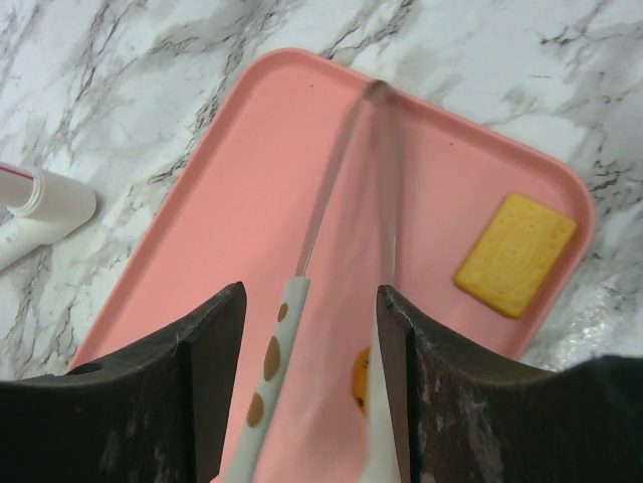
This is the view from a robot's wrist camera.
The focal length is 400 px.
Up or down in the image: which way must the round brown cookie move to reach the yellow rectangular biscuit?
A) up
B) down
A
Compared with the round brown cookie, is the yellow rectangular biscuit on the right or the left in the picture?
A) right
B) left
A
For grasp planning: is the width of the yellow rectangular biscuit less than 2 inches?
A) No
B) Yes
B
